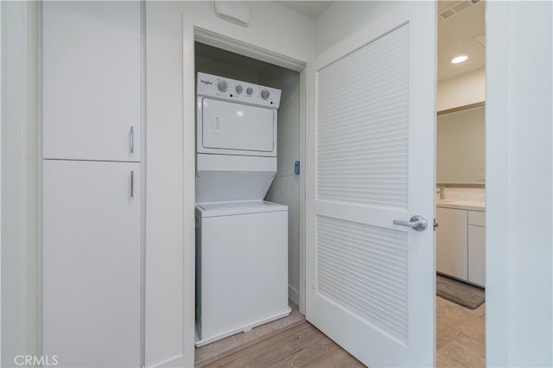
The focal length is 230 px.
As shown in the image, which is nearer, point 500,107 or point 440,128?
point 500,107

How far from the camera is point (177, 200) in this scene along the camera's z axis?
53.2 inches

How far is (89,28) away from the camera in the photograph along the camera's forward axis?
1.14m

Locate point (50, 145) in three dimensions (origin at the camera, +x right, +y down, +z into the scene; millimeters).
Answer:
(-1044, -178, 1077)

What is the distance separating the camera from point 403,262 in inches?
47.3

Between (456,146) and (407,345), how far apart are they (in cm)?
271

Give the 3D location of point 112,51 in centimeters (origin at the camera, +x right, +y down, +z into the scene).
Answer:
(-83, -67, 119)

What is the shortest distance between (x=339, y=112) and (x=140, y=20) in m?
1.26

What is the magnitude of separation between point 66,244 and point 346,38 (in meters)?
1.97

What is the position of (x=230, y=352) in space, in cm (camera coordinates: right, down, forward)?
(-31, 111, 154)

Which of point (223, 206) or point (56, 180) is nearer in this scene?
point (56, 180)

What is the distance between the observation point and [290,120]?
217cm

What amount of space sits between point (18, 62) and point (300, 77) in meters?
1.65

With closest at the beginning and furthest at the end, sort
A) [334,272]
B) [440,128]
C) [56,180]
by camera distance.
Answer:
[56,180] → [334,272] → [440,128]

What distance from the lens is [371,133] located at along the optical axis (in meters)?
1.34

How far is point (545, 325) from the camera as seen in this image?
81 centimetres

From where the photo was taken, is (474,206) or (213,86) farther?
(474,206)

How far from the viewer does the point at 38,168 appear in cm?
105

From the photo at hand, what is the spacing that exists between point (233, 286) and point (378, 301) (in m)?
0.97

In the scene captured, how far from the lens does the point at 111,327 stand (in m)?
1.20

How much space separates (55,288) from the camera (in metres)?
1.09

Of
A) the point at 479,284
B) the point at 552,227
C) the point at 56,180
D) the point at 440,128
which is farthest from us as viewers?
the point at 440,128

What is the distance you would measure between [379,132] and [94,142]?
1487mm
